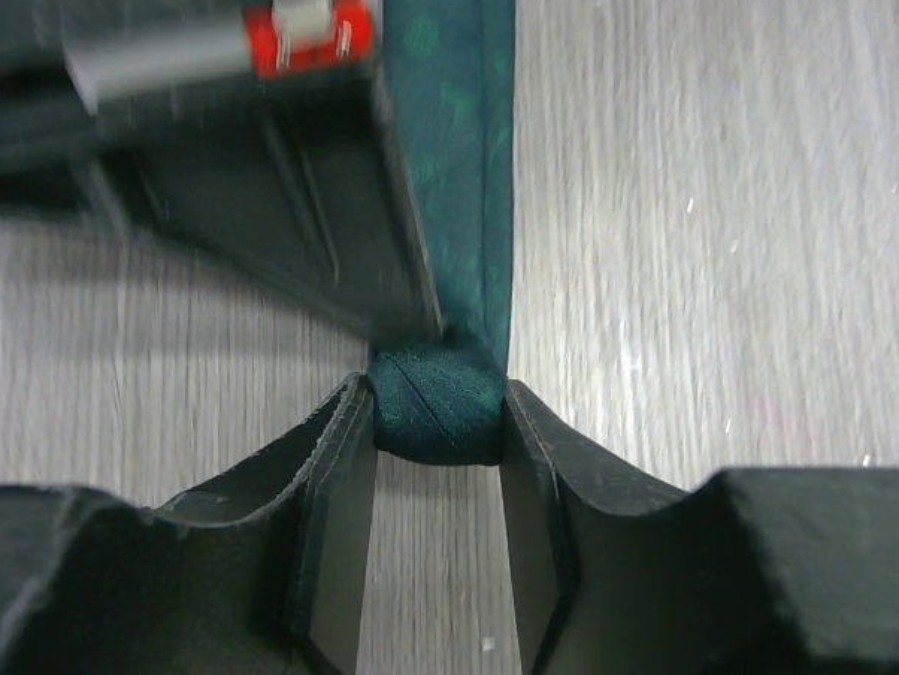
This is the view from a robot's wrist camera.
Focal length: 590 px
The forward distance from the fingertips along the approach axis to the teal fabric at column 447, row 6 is 109 millimetres.
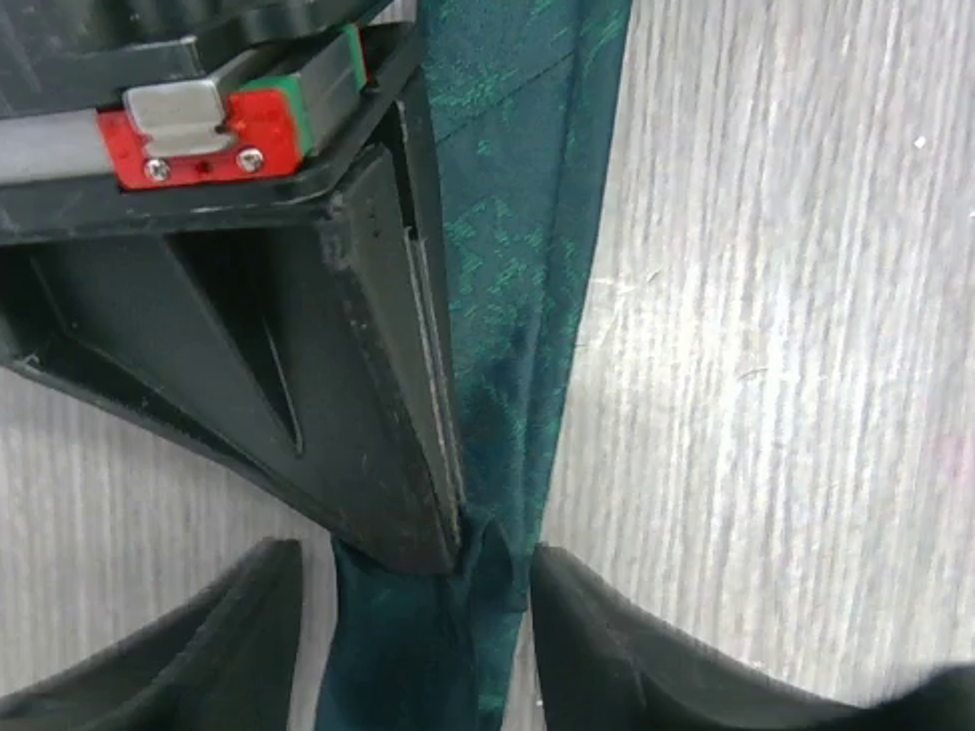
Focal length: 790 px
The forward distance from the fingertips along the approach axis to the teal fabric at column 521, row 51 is 77 millimetres.
